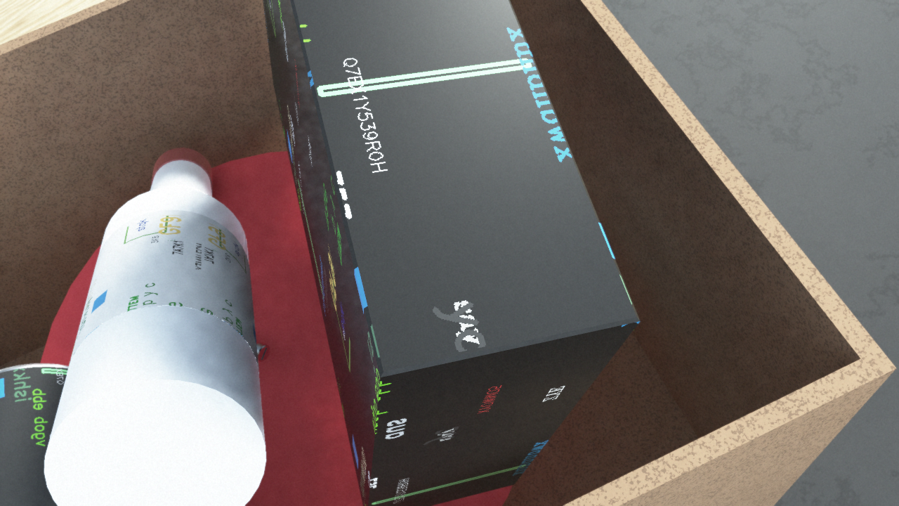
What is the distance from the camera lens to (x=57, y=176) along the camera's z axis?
435mm

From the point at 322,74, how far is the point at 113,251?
0.471 feet

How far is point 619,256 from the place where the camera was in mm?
440

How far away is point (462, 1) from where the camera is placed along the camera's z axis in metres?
0.214

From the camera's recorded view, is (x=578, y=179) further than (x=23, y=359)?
No

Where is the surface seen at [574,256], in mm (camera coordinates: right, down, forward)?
(28, 1, 180)

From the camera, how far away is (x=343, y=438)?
0.401m

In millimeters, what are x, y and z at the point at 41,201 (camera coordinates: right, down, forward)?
(-225, -28, 444)

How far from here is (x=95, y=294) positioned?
0.275 meters

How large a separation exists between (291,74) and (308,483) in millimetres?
220

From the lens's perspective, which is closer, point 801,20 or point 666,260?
point 666,260

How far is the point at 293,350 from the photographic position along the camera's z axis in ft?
1.373

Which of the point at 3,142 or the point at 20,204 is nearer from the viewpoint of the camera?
the point at 3,142

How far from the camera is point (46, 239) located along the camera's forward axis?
1.538 feet

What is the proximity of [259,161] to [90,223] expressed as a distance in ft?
0.376

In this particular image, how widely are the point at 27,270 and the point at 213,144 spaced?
14.0 cm

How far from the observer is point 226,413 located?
230 millimetres
